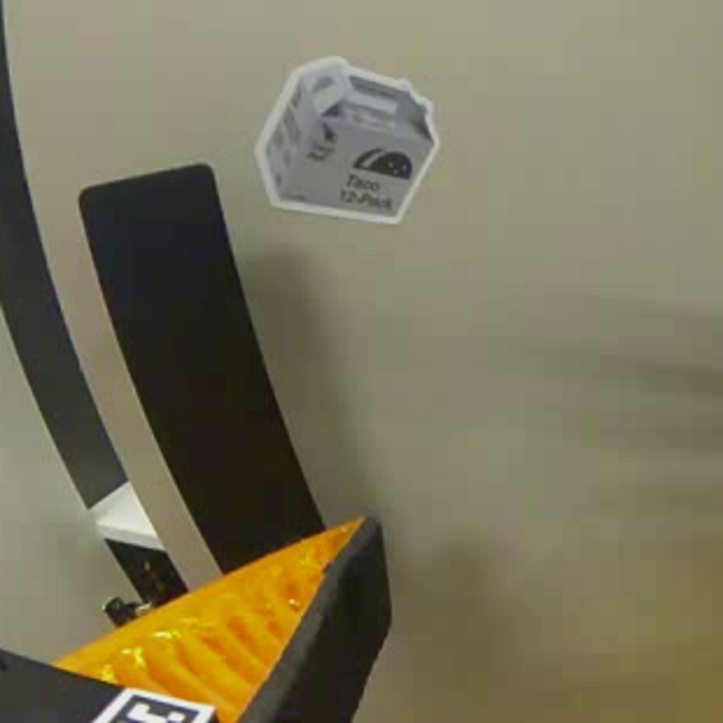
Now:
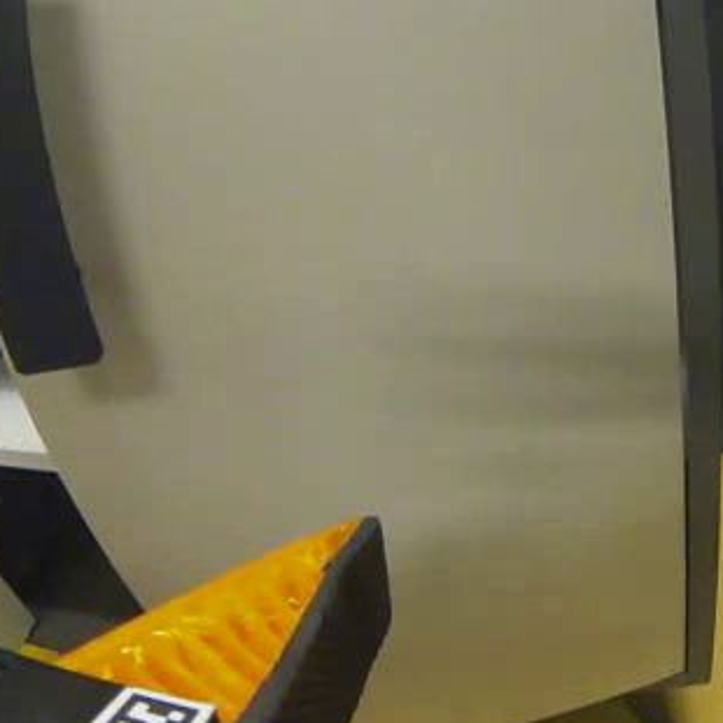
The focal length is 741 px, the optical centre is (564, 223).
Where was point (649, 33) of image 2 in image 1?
out of view
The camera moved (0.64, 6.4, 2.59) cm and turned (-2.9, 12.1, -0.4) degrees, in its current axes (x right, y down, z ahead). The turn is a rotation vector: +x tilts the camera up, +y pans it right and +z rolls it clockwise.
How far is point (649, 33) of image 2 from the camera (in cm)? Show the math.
Same point in image 1: out of view, so can't triangulate
Estimated depth ~ 25.7 cm
